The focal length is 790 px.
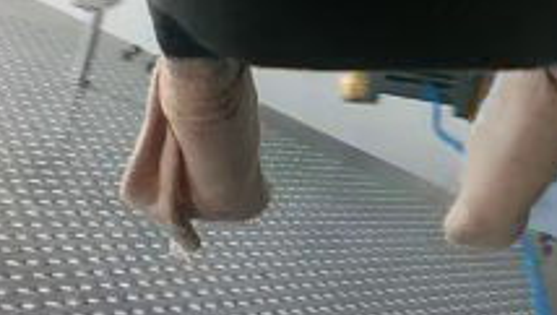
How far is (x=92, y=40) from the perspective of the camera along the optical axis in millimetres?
798

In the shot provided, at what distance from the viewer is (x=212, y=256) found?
0.638m

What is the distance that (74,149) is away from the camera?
0.705 metres

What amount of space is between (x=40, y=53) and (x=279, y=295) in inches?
15.74

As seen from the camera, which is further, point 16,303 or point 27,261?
point 27,261

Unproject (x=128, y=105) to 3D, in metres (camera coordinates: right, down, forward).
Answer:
(-0.153, -0.053, 0.819)

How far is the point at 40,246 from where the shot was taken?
57.4 centimetres

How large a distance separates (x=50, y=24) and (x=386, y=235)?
17.96 inches

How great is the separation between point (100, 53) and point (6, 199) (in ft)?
1.098

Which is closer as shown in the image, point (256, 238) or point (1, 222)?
point (1, 222)

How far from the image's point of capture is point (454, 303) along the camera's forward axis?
2.336 feet

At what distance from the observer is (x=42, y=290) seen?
21.10 inches

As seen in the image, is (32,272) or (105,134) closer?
(32,272)

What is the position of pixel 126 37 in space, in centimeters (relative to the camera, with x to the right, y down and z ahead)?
(-18.8, -14.9, 99.1)

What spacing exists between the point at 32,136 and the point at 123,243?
152 mm

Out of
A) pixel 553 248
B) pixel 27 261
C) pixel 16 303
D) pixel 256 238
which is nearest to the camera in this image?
pixel 16 303

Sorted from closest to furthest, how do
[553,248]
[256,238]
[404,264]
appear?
1. [256,238]
2. [404,264]
3. [553,248]

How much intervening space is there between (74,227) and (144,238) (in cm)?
5.4

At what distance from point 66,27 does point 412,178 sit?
1.449ft

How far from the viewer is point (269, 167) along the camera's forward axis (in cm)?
81.4

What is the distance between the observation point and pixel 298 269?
66.9 cm

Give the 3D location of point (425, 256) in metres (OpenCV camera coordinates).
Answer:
(0.144, 0.097, 0.769)

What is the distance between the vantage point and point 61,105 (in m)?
0.765
